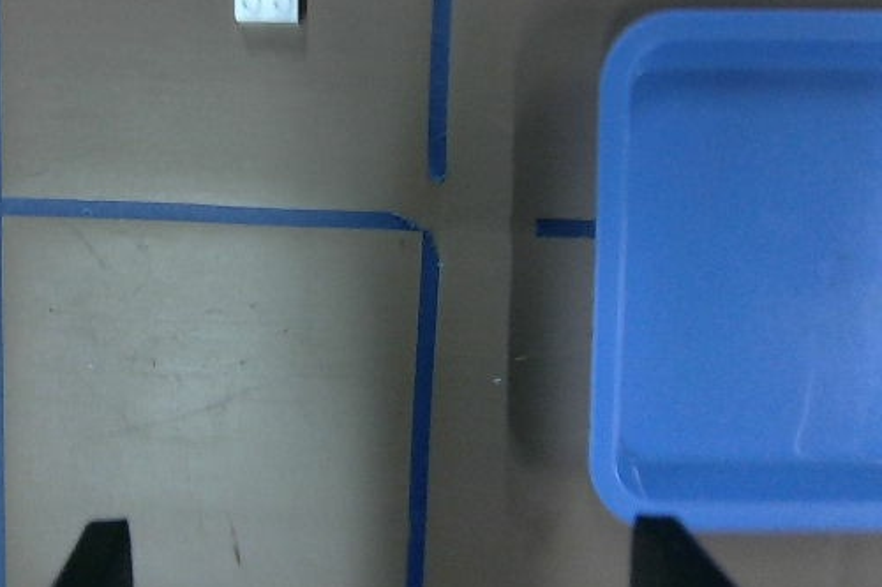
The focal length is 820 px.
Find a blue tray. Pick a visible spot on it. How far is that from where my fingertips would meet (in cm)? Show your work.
Where the fingertips would meet: at (385, 526), depth ≈ 16.0 cm
Blue tray: at (738, 353), depth ≈ 44.4 cm
Forward = object depth - fingertip depth = 44.4 - 16.0 = 28.4 cm
Right of the fingertips ≈ 21.3 cm
Down from the fingertips ≈ 0.9 cm
Distance = √(forward² + right² + down²) = √(28.4² + 21.3² + 0.9²) = 35.5 cm
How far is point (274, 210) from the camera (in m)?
0.442
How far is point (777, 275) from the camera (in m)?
0.438
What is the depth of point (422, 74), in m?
0.432
